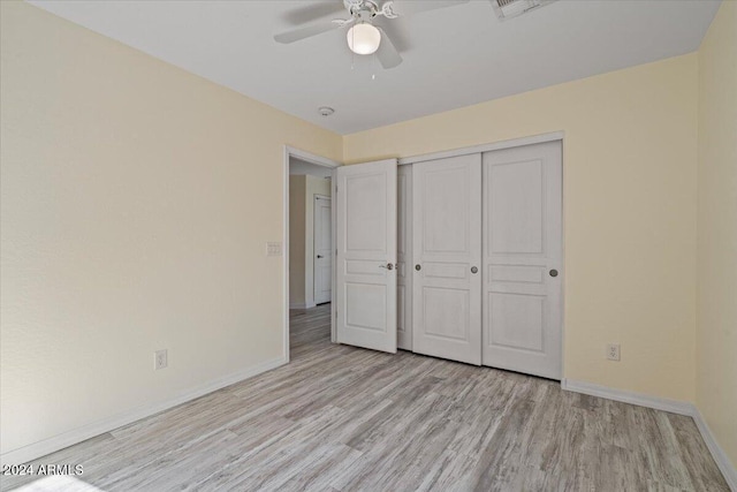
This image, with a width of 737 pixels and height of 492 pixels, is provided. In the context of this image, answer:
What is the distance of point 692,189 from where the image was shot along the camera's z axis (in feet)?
7.58

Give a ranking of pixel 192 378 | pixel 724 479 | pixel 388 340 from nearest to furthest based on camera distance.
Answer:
1. pixel 724 479
2. pixel 192 378
3. pixel 388 340

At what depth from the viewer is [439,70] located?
8.40ft

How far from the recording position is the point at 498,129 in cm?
309

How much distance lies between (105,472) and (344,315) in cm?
252

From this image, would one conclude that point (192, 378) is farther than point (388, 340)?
No

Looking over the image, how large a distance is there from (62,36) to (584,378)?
4.21 m

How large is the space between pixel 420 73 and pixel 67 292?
275 cm

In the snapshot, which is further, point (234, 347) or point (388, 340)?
point (388, 340)

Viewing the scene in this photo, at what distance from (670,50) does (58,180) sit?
3.94m

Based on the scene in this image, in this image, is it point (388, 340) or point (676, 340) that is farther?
point (388, 340)

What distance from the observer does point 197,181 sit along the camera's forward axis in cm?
264

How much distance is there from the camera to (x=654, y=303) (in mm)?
2424

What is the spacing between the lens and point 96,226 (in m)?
2.10

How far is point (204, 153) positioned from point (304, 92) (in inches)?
38.8

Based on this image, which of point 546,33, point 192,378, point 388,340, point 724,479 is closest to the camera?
point 724,479

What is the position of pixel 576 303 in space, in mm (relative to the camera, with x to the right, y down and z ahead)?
(1665, 461, 2719)

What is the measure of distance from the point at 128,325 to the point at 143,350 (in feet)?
0.69

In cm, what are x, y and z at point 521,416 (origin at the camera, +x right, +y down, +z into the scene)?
(103, 116, 230)

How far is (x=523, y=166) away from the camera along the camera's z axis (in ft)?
9.97

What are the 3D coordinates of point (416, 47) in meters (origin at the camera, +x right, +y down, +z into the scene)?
(0.32, -1.32, 2.26)

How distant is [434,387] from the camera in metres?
2.79

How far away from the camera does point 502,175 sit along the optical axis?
3148 millimetres
